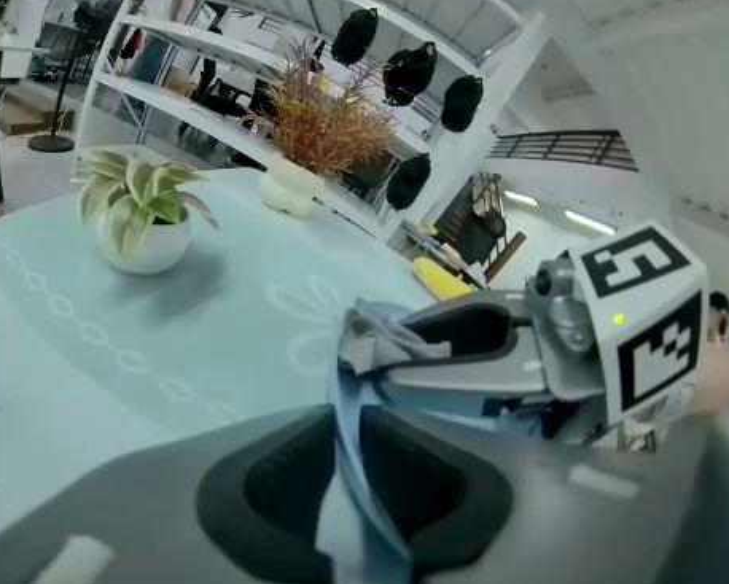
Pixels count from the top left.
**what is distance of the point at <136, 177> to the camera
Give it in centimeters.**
About 7.6 cm.

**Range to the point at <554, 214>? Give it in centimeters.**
About 415.1 cm.

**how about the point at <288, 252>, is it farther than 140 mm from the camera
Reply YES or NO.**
YES.

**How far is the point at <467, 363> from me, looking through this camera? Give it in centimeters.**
About 13.9 cm.

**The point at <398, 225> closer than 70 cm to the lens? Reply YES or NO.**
NO.

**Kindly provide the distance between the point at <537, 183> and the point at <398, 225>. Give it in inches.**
About 206.2 in.

